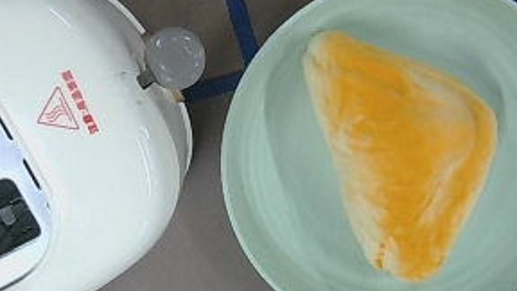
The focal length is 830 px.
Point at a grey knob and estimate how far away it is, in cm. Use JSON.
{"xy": [176, 52], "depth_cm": 32.6}
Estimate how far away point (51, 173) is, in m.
0.315
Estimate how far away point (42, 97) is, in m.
0.310
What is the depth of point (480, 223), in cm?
47.1
